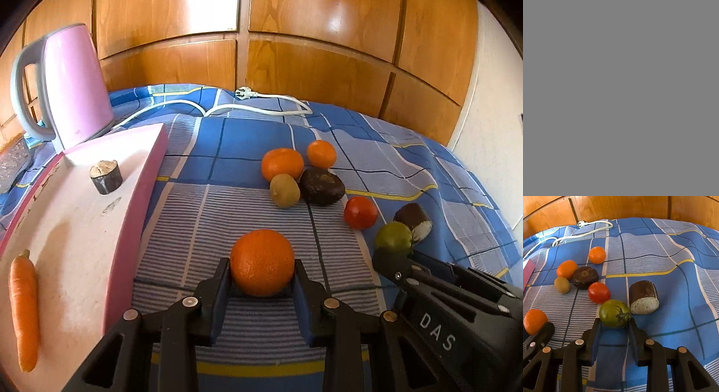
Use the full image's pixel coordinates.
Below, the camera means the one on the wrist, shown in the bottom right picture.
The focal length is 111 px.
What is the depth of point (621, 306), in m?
0.114
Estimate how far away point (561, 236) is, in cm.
35.8
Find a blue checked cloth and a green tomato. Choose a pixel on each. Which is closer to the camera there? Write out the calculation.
Blue checked cloth: pixel (697, 277), depth ≈ 15.2 cm
Green tomato: pixel (614, 313), depth ≈ 11.0 cm
Comparison: 11.0 < 15.2
Closer to the camera: green tomato
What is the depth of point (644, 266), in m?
0.189
